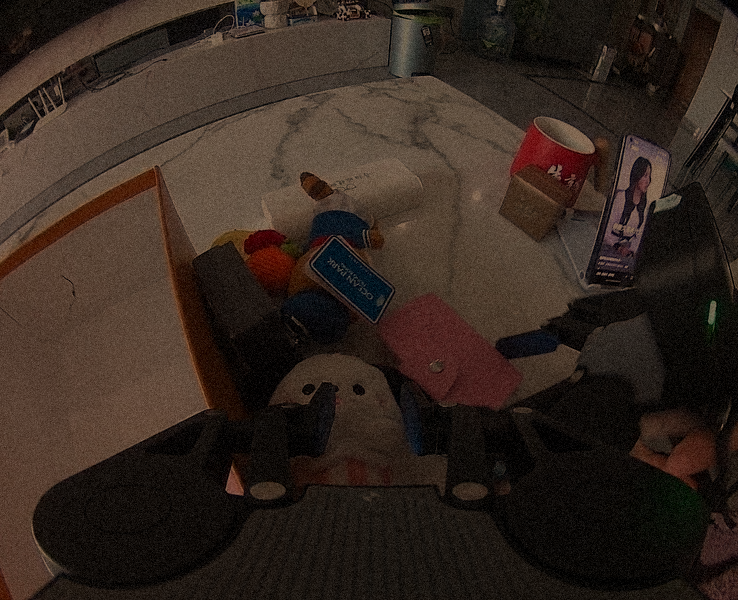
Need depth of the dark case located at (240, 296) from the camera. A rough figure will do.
201 mm
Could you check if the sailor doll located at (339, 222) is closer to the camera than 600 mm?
yes
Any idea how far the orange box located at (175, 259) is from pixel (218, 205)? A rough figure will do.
214 mm
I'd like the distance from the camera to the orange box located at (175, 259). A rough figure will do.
168 mm
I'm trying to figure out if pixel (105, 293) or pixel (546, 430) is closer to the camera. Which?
pixel (546, 430)
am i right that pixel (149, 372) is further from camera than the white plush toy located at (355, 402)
yes
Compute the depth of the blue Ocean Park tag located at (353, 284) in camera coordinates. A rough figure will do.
229 mm
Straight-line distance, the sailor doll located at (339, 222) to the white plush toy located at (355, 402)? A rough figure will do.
143 mm
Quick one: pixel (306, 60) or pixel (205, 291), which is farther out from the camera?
pixel (306, 60)
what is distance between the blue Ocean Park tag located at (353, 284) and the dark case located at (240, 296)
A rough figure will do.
74 mm
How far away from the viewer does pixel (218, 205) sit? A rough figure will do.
352 mm
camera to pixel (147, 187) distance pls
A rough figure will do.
213 mm
